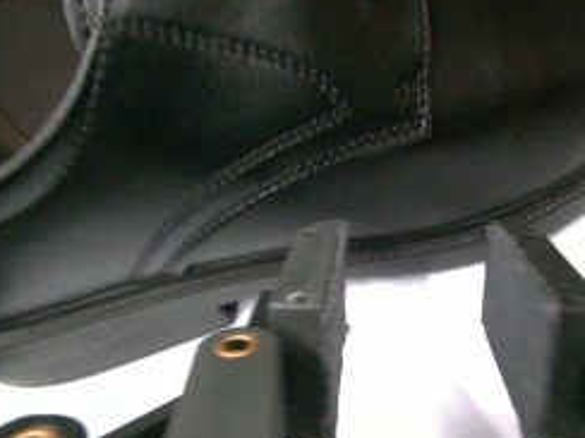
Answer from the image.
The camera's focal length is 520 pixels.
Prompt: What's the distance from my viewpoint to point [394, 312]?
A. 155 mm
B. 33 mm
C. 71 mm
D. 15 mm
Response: A.

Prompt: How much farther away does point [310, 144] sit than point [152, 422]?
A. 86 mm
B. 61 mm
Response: B.

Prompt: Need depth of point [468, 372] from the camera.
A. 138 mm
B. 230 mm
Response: A.

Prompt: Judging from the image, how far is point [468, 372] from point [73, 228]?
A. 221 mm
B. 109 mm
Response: B.

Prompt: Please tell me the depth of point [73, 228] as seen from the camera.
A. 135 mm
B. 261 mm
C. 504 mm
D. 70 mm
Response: A.

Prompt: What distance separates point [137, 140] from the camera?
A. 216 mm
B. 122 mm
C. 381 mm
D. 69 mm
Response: B.

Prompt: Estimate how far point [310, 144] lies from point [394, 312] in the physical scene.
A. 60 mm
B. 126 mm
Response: A.

